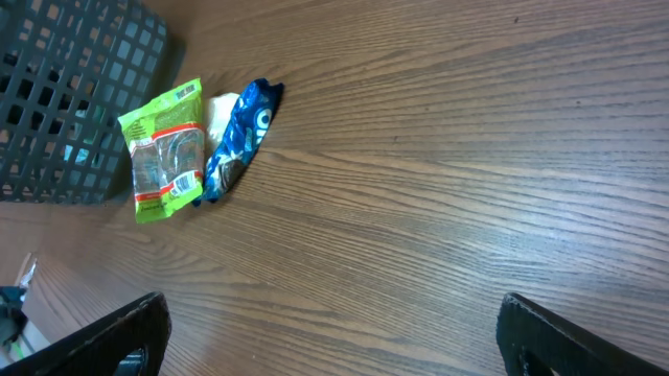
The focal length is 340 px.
How far into the scene is the spot at pixel (268, 280), counting from the camera? Measure in mm. Digits only. -> 400
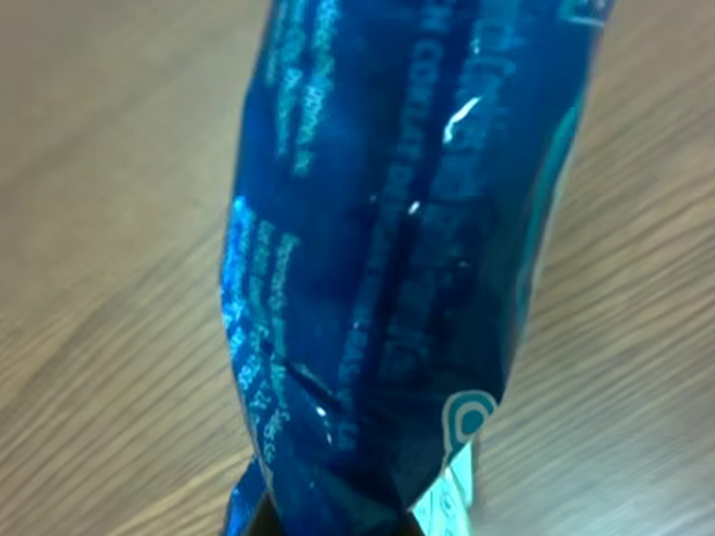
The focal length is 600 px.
How far into the scene is the spot at pixel (667, 376), counting from the camera? Measure in mm. Digits only. -> 327
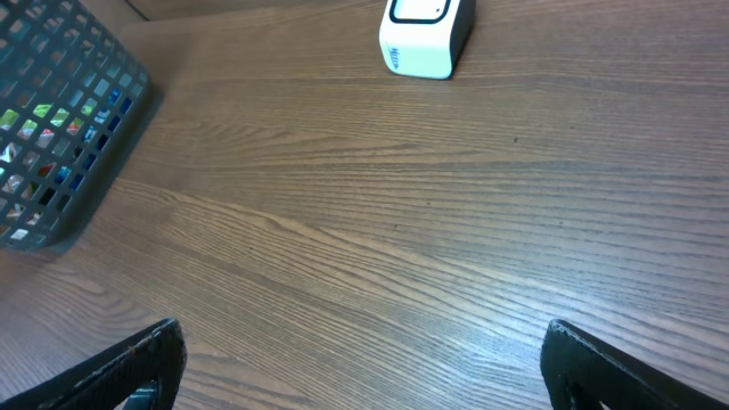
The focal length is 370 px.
How far into the scene is the spot at pixel (170, 128), counting from the camera? Measure in mm. Digits only. -> 637
